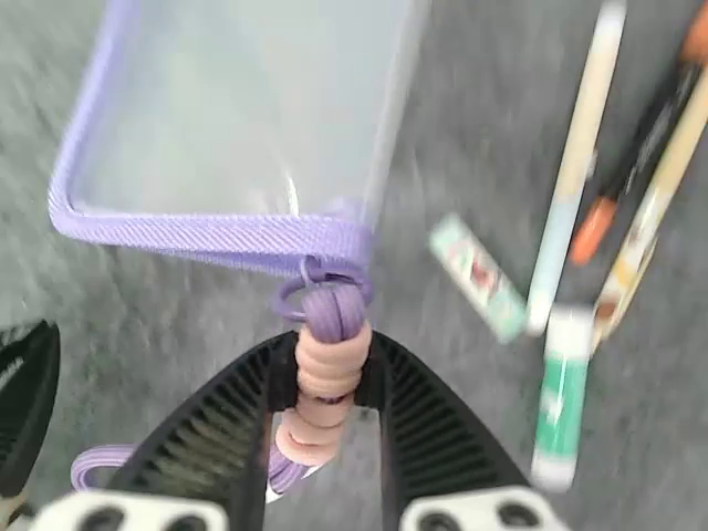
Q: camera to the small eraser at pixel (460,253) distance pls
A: 25.0 cm
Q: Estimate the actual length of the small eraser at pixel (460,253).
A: 6.9 cm
